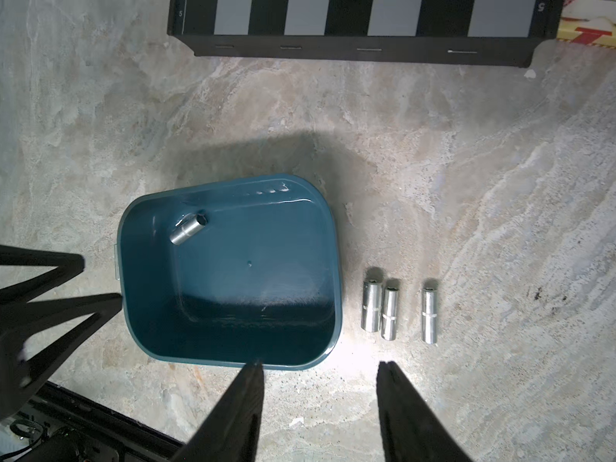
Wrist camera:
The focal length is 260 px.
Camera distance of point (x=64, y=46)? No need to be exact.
About 36 cm
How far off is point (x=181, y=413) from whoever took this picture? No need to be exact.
About 36 cm
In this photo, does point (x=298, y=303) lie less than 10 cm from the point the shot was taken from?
No
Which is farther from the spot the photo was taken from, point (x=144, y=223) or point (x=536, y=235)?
Point (x=144, y=223)
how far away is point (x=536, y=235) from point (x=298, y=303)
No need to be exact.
About 23 cm
